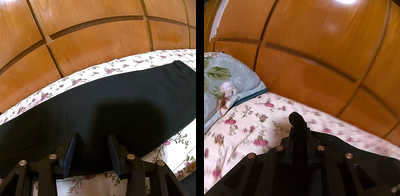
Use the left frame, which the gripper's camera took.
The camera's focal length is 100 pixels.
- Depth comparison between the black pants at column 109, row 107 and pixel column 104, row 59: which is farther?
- Between the black pants at column 109, row 107 and pixel column 104, row 59, the object deeper in the scene is pixel column 104, row 59.
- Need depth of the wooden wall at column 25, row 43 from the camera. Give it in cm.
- Measured from the camera, the wooden wall at column 25, row 43 is 25.1 centimeters away.
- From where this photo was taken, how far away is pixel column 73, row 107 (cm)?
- Pixel column 73, row 107 has a depth from the camera of 16.5 centimeters.
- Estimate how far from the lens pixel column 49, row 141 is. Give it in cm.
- In camera coordinates, pixel column 49, row 141 has a depth of 12.8 centimeters.
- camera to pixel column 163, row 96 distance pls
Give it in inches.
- Measured from the camera, pixel column 163, row 96 is 5.6 inches away.
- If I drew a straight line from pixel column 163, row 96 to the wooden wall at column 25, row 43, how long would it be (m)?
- The 3D distance between pixel column 163, row 96 and the wooden wall at column 25, row 43 comes to 0.409 meters.
